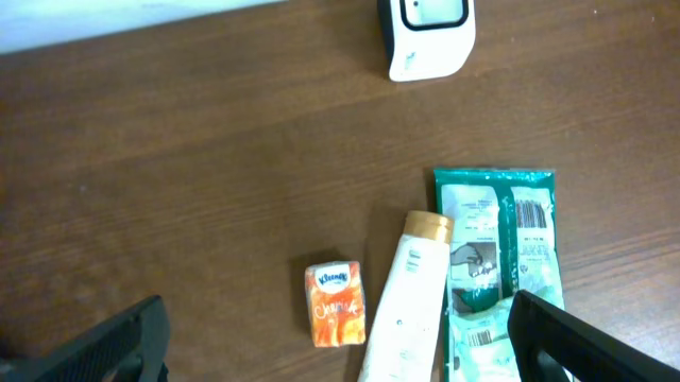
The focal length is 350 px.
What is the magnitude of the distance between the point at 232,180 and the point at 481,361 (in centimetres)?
31.7

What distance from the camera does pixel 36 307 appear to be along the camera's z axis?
33.3 cm

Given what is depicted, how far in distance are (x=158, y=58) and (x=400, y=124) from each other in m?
0.287

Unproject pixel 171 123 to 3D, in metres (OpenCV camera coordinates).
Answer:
(-0.187, -0.076, 0.379)

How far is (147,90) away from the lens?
1.258 ft

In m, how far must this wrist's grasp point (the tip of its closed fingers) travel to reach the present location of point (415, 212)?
0.263

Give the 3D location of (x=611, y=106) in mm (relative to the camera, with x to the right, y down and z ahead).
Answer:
(343, -108, 433)

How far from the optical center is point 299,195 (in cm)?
37.6

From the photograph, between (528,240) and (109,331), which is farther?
(528,240)

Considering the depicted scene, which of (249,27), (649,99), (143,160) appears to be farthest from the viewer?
(649,99)

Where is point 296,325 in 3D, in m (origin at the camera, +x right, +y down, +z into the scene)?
(-0.045, 0.136, 0.351)

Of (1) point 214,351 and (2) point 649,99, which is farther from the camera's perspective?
(2) point 649,99

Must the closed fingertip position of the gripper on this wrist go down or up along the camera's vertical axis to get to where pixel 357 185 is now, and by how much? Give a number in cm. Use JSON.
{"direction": "up", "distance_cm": 4.1}

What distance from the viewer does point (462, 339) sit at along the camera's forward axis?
348 mm

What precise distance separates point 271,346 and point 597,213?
15.71 inches

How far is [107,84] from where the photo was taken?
14.99 inches

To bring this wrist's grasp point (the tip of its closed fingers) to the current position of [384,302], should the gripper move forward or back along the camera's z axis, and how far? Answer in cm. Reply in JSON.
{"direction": "forward", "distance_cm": 24.4}

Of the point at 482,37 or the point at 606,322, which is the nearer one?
the point at 606,322

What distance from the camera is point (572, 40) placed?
446mm

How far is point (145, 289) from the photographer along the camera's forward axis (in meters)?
0.345

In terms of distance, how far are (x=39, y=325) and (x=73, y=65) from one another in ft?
0.905

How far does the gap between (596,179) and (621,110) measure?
0.336 feet

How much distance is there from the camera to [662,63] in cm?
45.2

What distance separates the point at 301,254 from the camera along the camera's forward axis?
0.365 metres

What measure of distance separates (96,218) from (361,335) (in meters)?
0.296

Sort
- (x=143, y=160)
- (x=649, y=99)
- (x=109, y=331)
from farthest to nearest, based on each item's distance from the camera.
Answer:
1. (x=649, y=99)
2. (x=143, y=160)
3. (x=109, y=331)

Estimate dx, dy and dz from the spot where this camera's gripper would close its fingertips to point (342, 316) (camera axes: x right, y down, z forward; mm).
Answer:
(2, 86, 236)
